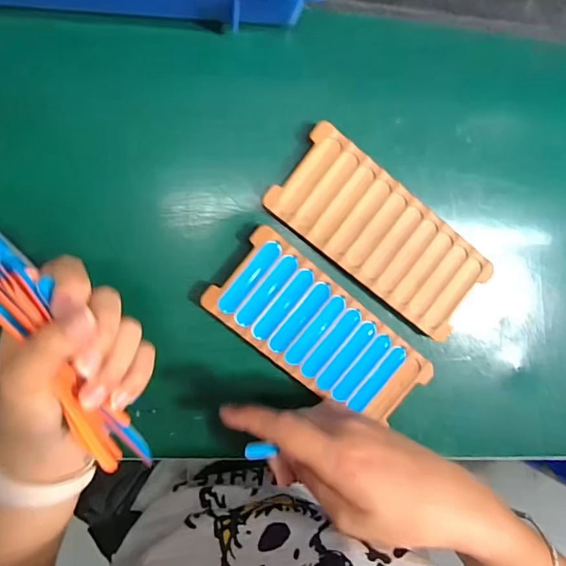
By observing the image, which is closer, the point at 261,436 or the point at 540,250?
the point at 261,436

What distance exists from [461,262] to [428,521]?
0.184 m

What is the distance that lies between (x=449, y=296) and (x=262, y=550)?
221mm

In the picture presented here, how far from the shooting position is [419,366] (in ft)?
1.146

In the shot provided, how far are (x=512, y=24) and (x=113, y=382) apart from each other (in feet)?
1.237

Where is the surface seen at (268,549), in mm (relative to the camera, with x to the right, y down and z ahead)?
(-9, 164, 274)

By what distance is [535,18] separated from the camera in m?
0.343

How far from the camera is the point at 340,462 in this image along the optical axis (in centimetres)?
25.3

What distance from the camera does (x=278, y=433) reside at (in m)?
0.263

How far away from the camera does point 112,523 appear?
45.5 centimetres

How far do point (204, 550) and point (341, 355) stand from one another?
0.529 feet

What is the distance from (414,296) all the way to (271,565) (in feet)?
0.671

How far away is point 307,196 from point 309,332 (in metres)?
0.101

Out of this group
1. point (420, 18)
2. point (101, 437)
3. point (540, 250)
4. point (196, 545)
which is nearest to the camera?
point (101, 437)

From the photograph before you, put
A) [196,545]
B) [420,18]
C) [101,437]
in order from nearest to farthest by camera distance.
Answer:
[101,437] → [196,545] → [420,18]

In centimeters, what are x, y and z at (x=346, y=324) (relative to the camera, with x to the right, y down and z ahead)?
(4.8, 3.1, 33.7)

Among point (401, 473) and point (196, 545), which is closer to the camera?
point (401, 473)

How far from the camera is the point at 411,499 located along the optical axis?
0.253m

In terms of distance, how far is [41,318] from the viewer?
21.1cm

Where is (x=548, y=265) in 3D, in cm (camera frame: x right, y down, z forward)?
(30.6, -2.0, 51.2)

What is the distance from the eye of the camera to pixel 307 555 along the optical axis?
258 millimetres

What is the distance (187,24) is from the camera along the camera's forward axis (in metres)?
0.318

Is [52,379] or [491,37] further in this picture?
[491,37]
